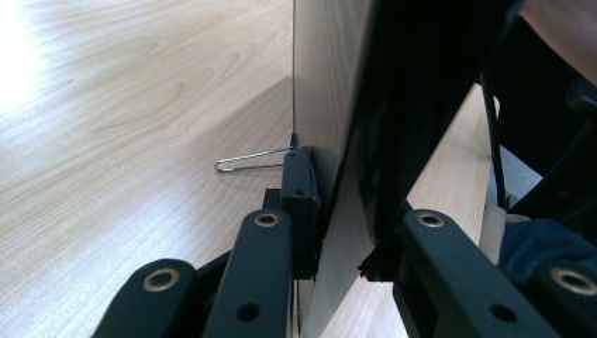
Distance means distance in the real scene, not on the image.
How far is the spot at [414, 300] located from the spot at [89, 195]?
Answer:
23.6 centimeters
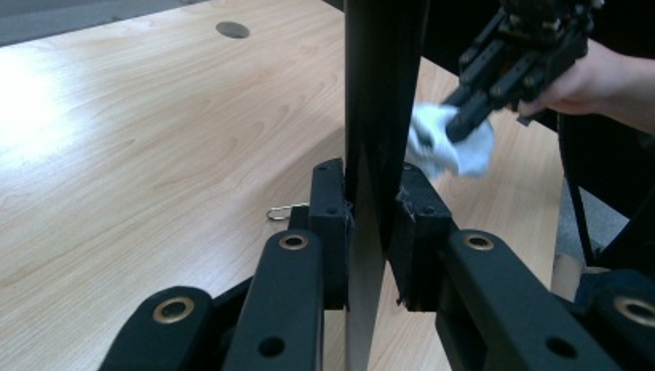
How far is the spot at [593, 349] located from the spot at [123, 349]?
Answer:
6.8 centimeters
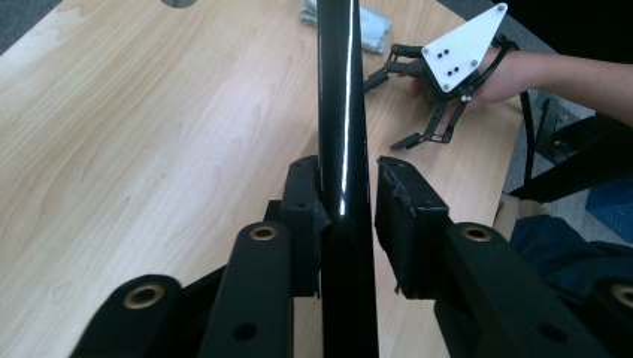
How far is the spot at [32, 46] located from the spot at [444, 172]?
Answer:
51.0 centimeters
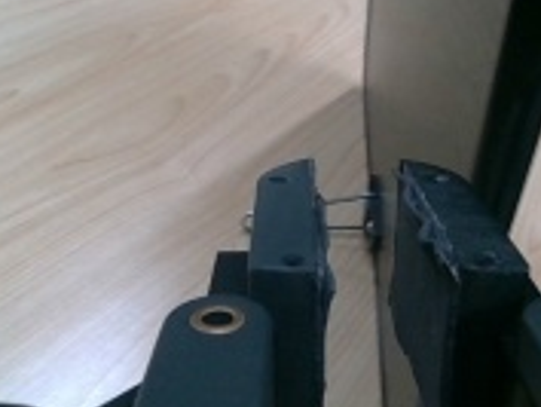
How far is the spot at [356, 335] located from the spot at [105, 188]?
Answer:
14.8 centimeters
